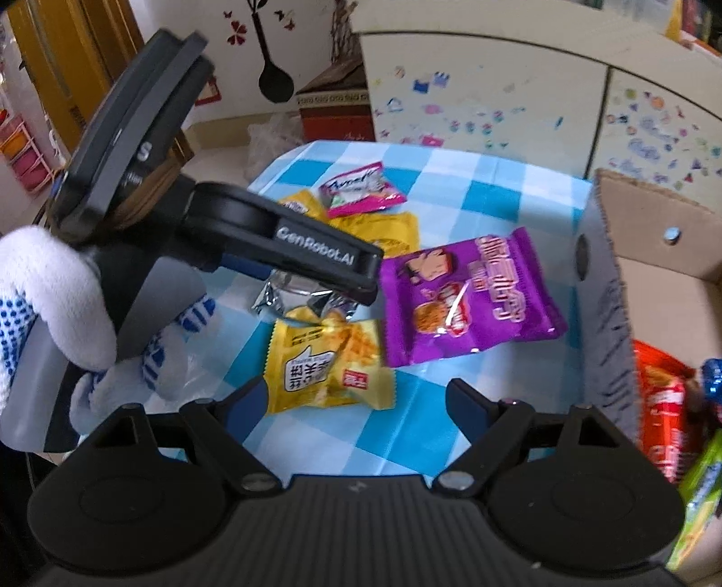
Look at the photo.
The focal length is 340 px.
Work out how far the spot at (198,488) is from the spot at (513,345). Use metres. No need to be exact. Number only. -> 0.21
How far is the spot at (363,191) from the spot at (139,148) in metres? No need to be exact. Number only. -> 0.23
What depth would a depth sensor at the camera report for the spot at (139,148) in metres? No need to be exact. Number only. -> 0.09
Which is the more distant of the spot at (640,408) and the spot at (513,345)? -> spot at (513,345)
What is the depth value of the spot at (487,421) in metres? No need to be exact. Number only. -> 0.09
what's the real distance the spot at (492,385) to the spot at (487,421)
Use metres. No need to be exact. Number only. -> 0.12
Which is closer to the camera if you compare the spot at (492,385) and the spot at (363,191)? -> spot at (492,385)
